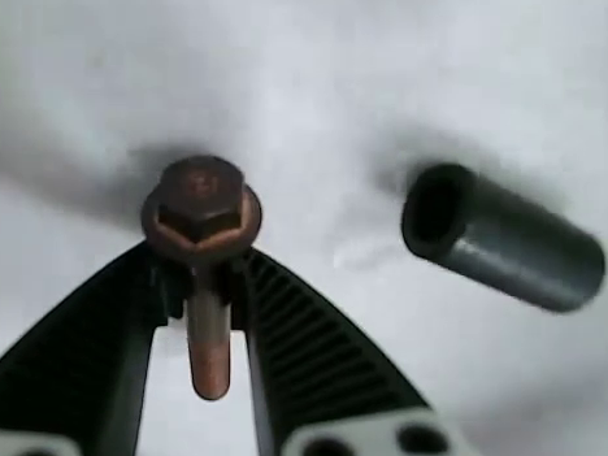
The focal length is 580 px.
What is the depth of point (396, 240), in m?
0.145
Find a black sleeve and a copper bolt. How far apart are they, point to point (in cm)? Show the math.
Black sleeve: at (503, 240), depth ≈ 12.5 cm
Copper bolt: at (202, 217), depth ≈ 11.0 cm
Offset in the image plane ≈ 6.4 cm
Depth offset = 12.5 - 11.0 = 1.5 cm
Distance = sqrt(offset in the image plane^2 + depth offset^2) = sqrt(6.4^2 + 1.5^2) = 6.6 cm
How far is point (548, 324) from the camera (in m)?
0.169
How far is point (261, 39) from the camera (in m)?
0.106
